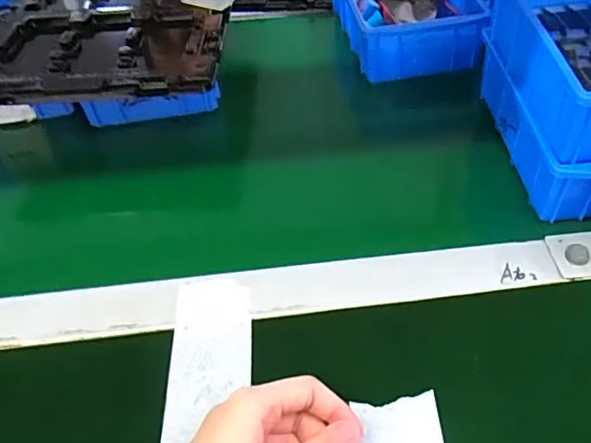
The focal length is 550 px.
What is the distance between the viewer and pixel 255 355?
366 mm

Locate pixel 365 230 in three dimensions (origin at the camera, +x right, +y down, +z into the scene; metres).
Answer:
(0.083, 0.011, 0.639)

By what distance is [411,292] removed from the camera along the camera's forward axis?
38.6cm

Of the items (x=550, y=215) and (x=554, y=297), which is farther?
(x=550, y=215)

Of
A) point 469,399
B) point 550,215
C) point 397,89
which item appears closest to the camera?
point 469,399

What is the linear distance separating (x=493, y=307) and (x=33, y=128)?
1.592 ft

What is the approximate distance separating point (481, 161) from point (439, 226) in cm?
8.7

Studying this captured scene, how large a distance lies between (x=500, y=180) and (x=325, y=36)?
11.21 inches

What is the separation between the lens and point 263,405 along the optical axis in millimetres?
283

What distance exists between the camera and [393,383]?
0.339 m

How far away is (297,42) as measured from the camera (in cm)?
67.8

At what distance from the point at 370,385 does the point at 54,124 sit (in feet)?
1.431

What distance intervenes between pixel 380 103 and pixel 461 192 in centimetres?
13.5

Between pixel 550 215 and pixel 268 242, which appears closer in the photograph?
pixel 550 215

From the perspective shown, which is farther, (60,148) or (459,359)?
(60,148)

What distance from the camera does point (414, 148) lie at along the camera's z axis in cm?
61.0

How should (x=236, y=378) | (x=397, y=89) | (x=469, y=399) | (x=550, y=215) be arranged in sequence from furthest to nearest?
(x=397, y=89)
(x=550, y=215)
(x=236, y=378)
(x=469, y=399)

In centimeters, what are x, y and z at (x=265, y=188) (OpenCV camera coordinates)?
(-3.3, -3.7, 63.7)

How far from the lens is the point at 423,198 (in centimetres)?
61.5

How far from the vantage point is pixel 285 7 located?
708 millimetres

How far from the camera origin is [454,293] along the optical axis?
379mm

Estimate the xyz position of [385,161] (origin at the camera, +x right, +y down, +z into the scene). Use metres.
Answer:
(0.104, -0.068, 0.624)

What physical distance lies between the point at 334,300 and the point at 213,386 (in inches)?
3.88
